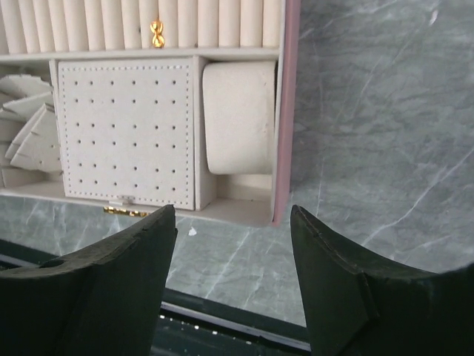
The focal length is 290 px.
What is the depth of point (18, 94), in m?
0.23
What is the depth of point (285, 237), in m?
0.27
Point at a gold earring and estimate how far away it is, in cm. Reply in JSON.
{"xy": [155, 33], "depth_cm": 18.3}
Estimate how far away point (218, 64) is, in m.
0.17
